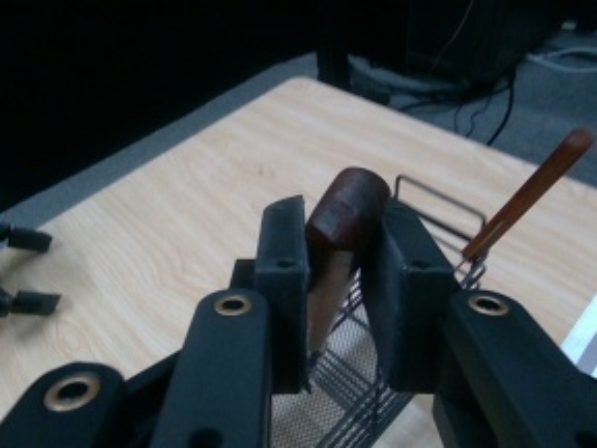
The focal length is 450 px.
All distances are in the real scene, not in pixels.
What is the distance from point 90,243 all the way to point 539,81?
6.051ft

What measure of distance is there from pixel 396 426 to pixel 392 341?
28.7 centimetres

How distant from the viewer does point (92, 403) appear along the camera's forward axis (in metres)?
0.05

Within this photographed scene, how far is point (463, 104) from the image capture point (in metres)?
1.74

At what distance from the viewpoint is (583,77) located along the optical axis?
1.76 metres

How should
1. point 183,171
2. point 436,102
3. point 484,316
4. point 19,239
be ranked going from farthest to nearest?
point 436,102 → point 183,171 → point 19,239 → point 484,316

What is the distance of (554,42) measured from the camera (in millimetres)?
1969

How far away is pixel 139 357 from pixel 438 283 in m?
0.38

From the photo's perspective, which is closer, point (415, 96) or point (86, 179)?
point (86, 179)

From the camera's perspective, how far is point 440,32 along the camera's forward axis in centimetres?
161.7

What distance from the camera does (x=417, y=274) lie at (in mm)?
75

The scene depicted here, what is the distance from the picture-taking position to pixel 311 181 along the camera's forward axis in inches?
21.13

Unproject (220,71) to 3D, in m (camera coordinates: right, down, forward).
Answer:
(-0.268, -0.525, 1.534)

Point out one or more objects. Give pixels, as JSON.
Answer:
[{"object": "basket", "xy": [370, 388]}]

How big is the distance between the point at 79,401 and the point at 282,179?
498mm

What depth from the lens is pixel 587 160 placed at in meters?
1.43

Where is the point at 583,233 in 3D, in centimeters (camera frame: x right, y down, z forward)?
(27.3, 0.9, 43.5)

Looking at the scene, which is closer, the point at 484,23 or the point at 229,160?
the point at 229,160
